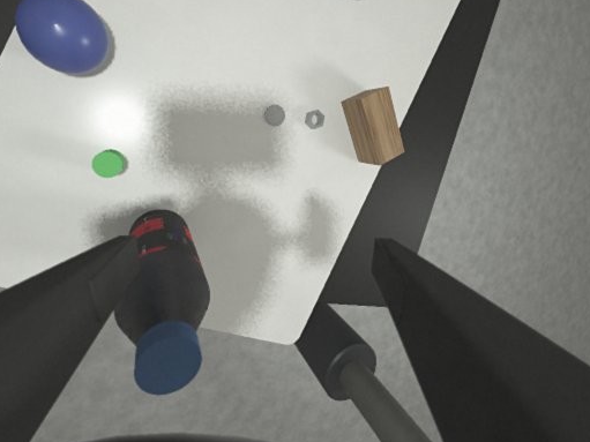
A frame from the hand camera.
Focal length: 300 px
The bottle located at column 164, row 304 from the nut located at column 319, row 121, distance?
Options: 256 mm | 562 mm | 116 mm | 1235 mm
256 mm
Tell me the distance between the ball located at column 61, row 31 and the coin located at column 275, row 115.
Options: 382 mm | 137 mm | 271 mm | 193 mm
193 mm
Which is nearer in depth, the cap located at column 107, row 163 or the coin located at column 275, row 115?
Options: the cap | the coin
the cap
